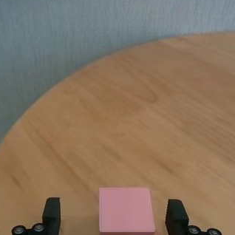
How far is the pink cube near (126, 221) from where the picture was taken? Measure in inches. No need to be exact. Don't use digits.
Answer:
Six inches.
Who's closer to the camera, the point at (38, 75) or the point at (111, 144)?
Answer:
The point at (111, 144).
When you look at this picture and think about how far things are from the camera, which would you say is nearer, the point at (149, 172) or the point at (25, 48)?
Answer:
The point at (149, 172).
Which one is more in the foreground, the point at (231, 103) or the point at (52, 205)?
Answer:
The point at (52, 205).
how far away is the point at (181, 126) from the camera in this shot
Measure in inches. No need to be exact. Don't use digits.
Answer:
Eleven inches.
